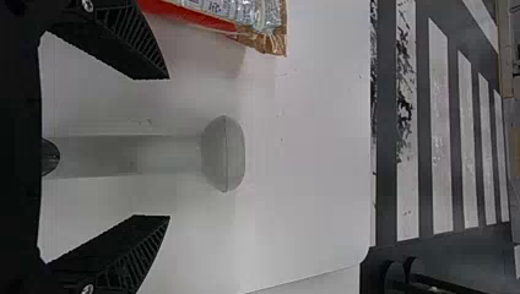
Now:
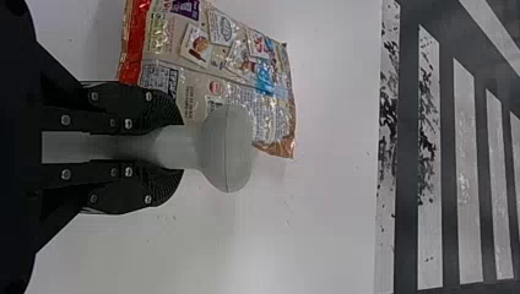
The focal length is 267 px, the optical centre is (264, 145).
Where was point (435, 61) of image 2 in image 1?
[412, 21]
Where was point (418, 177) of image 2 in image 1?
[397, 135]
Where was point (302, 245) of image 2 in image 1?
[297, 165]
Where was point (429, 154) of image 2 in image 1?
[407, 114]
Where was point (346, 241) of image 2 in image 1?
[342, 166]
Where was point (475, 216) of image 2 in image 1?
[447, 172]
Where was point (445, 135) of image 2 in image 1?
[421, 95]
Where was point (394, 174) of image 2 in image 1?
[374, 133]
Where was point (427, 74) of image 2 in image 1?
[404, 33]
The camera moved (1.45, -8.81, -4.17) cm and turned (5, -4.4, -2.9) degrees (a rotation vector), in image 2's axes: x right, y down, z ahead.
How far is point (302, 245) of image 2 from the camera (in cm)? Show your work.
In image 1: (297, 165)
Lens distortion: small
Without the rotation = (297, 165) rotated by (-5, 4.4, 2.9) degrees = (317, 191)
Shift in y = 191 - 245 = -54 px
Pixels from centre = 191 - 145 = 46 px
Depth = (focal length * move down - pixels from centre * move ahead) / shift = (267 * (-8.81) - 46 * (-4.17)) / (-54) = (-2352.27 - (-191.82)) / (-54) = -2160.45 / (-54) = 40.0 cm
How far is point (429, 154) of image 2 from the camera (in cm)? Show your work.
In image 1: (407, 114)
Lens distortion: small
Without the rotation = (407, 114) rotated by (-5, 4.4, 2.9) degrees = (435, 145)
Shift in y = 145 - 154 = -9 px, too small to triangulate
Estimated depth: about 228.1 cm
